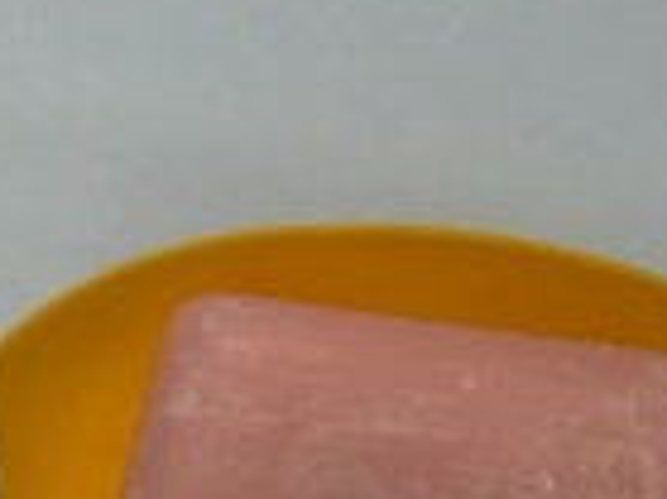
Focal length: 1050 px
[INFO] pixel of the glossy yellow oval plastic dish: (x=290, y=299)
